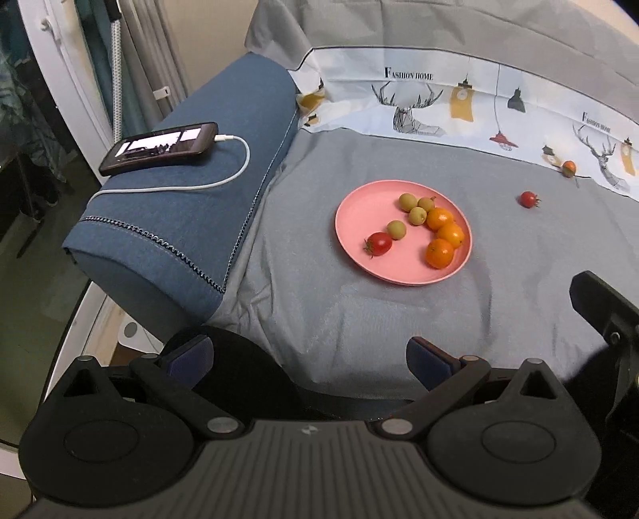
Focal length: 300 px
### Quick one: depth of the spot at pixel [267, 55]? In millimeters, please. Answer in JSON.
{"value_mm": 573}

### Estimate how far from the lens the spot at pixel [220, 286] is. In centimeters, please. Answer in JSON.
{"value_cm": 32.6}

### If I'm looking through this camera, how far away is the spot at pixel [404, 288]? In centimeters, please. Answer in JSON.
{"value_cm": 36.0}

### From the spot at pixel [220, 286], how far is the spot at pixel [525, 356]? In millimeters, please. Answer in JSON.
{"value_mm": 379}

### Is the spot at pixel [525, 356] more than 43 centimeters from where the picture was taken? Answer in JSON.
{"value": false}

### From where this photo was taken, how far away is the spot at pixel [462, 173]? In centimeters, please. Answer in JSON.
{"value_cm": 49.1}

